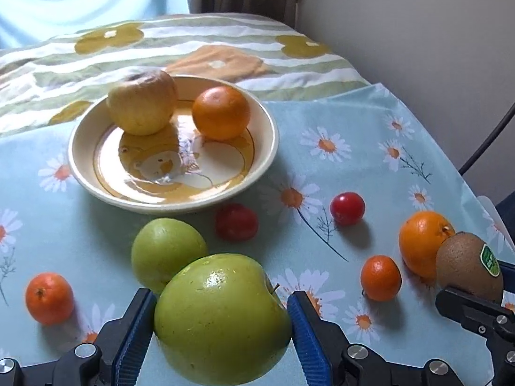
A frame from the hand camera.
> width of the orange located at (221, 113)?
Measured across, the orange located at (221, 113) comes to 2.2 inches.
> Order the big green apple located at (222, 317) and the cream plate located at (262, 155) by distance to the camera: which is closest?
When the big green apple located at (222, 317) and the cream plate located at (262, 155) are compared by distance to the camera, the closer is the big green apple.
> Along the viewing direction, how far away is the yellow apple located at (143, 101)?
Along the camera's viewing axis, the yellow apple located at (143, 101) is 9.4 inches out.
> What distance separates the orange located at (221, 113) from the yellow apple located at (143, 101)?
distance from the orange located at (221, 113) to the yellow apple located at (143, 101) is roughly 2.9 inches
